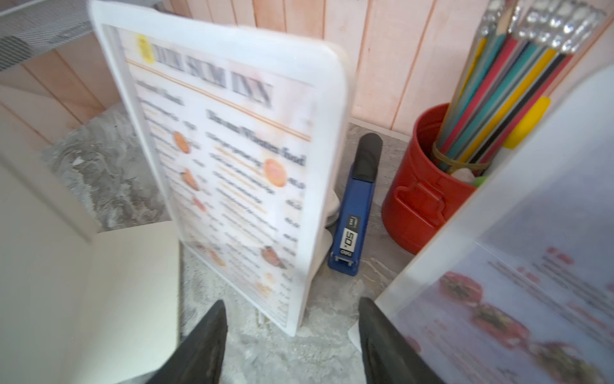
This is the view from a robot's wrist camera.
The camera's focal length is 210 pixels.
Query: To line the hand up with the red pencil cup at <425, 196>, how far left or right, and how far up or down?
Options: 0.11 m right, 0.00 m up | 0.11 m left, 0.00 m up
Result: 0.11 m right, 0.00 m up
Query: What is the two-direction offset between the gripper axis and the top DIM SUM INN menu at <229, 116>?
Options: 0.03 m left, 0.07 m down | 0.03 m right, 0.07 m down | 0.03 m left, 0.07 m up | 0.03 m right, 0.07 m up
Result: 0.03 m left, 0.07 m up
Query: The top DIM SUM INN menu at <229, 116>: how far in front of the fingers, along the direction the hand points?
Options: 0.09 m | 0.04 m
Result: 0.04 m
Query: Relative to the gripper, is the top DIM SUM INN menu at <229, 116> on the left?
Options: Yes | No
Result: Yes
